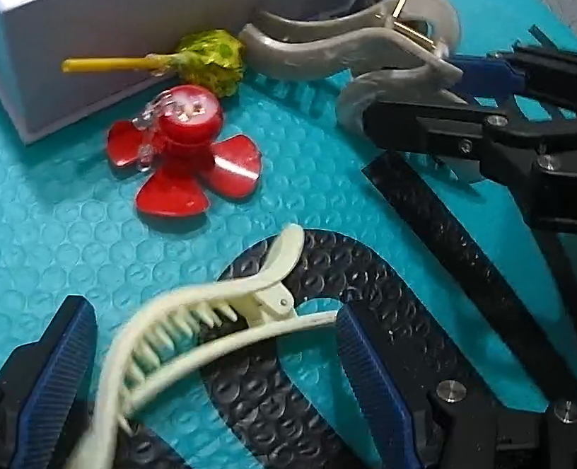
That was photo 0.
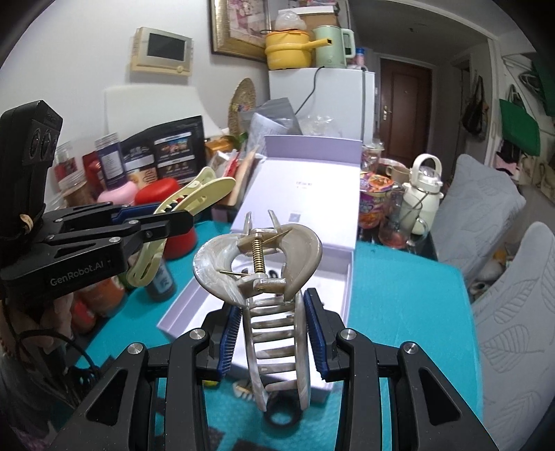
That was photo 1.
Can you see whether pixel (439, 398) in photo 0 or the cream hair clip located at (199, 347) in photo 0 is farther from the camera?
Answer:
the cream hair clip located at (199, 347) in photo 0
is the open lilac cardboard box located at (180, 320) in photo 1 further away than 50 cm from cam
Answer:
no
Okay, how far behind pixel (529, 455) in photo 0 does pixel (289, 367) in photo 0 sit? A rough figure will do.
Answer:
6 cm
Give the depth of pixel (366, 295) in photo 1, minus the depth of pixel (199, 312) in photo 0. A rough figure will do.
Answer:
19 cm
